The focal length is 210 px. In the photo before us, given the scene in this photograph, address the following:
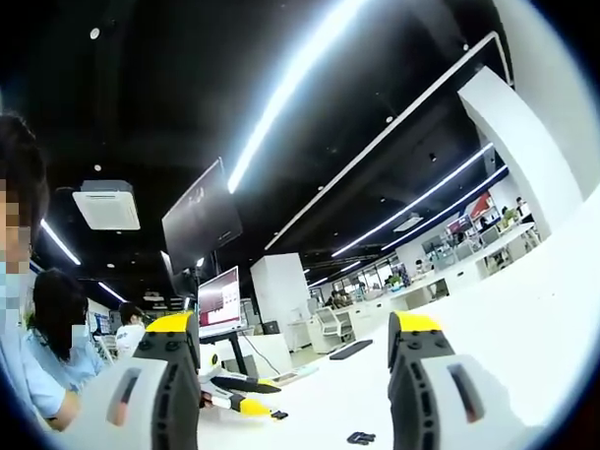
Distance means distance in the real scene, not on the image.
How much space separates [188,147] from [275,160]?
122.1cm

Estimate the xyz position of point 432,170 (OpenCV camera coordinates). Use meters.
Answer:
(2.942, -1.197, 3.797)

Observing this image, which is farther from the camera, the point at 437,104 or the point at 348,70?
the point at 437,104

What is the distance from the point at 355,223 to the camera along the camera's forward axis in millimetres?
5023

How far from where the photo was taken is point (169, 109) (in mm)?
1585

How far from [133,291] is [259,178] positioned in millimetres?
5293

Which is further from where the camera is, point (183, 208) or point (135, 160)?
point (135, 160)

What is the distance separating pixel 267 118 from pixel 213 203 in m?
1.423

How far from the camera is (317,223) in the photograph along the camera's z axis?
4.607 metres

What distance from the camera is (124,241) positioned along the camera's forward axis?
3.038m

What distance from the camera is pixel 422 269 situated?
4.429 meters

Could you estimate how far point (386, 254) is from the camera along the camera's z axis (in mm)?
5297

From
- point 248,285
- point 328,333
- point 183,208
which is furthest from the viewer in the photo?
point 248,285

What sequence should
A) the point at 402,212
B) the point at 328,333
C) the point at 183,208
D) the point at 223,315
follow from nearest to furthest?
the point at 223,315, the point at 183,208, the point at 328,333, the point at 402,212

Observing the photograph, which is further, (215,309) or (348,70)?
(348,70)

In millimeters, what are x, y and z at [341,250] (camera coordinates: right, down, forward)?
(1141, 696, 5534)

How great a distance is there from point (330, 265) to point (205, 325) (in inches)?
189.05

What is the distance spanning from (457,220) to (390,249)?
7.034 feet

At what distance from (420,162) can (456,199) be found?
285.6 centimetres

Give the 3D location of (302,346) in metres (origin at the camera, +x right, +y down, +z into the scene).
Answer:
(0.074, 2.822, 4.233)

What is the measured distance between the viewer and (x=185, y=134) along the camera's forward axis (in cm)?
190.7

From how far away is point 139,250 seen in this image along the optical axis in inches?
134.71

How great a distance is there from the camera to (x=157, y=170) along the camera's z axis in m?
2.160
